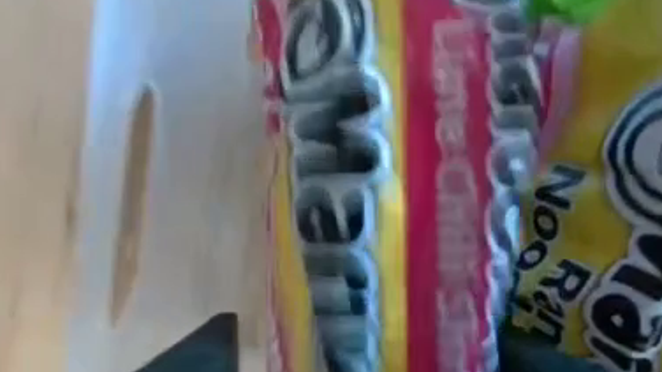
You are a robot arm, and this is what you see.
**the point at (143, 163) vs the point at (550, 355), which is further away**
The point at (143, 163).

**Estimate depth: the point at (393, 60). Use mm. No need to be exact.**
~76 millimeters.

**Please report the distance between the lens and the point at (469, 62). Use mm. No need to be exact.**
~76 millimeters.

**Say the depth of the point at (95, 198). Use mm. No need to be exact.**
~190 millimeters.

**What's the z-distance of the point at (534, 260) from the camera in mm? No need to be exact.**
~94 millimeters.

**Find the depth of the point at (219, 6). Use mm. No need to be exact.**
~179 millimeters.

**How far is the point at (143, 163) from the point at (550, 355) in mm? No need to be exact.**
~144 millimeters.

